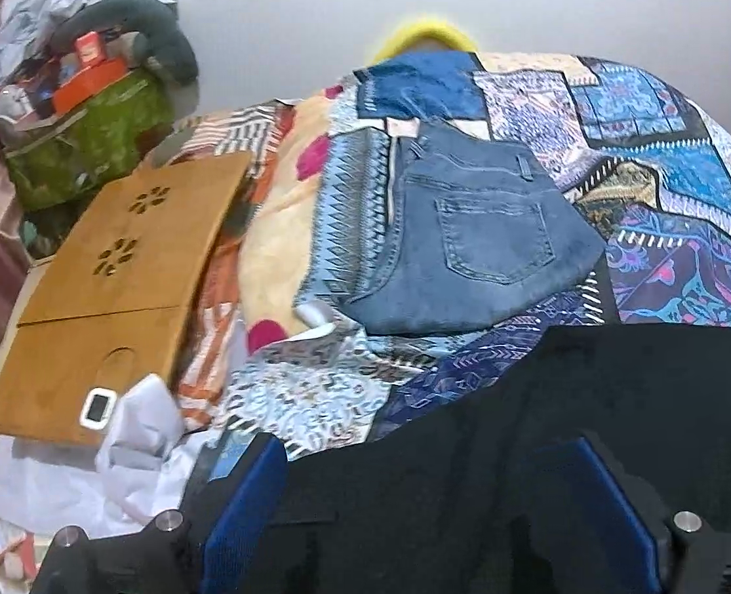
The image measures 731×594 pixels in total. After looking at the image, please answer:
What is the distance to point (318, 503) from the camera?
0.206 m

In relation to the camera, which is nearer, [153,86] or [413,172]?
[413,172]

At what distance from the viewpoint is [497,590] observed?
0.134 meters

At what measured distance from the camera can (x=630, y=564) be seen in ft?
0.183

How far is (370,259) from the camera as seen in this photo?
1.383ft

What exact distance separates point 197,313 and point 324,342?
0.217 m

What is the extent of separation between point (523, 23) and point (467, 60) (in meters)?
0.810

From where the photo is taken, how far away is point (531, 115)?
560 mm

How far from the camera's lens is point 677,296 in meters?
0.244

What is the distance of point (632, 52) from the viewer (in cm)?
110.3

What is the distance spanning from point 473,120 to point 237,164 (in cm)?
37.8

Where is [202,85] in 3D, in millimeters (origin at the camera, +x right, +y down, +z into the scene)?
(-659, -822, 1329)

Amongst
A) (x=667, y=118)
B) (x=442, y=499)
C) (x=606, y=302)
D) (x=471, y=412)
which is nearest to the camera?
(x=442, y=499)

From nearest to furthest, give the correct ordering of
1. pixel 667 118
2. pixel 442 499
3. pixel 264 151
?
1. pixel 442 499
2. pixel 667 118
3. pixel 264 151

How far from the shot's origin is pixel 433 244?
40.4 centimetres

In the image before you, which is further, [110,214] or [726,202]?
[110,214]

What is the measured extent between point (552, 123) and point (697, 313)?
44.2cm

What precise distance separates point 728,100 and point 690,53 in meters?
0.354

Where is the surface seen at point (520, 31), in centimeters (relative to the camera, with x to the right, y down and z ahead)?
(50.3, -97.3, 114.0)

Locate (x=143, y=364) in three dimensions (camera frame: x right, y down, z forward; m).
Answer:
(-0.229, 0.063, 0.363)

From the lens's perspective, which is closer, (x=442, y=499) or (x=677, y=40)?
(x=442, y=499)

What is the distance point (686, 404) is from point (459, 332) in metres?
0.201

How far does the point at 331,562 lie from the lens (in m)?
0.176
